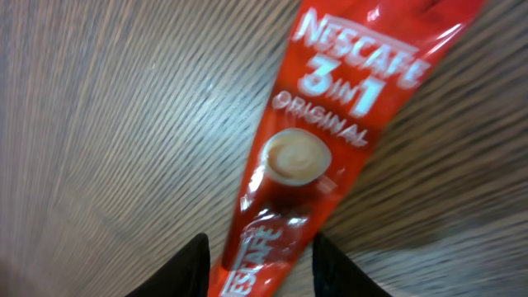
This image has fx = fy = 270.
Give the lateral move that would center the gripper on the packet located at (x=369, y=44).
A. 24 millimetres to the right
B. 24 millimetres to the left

A

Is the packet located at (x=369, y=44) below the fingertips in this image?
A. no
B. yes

A

